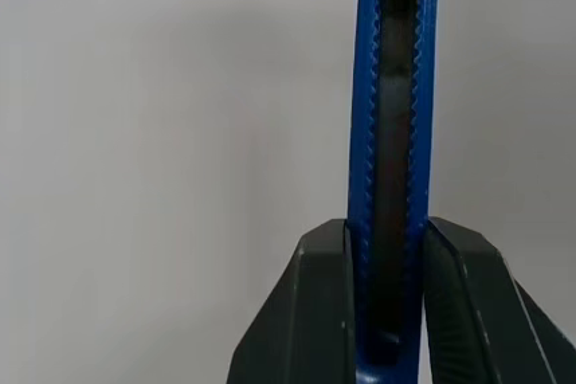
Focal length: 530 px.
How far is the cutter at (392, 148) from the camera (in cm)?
9.4
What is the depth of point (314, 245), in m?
0.08
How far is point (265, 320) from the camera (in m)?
0.07
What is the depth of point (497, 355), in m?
0.06
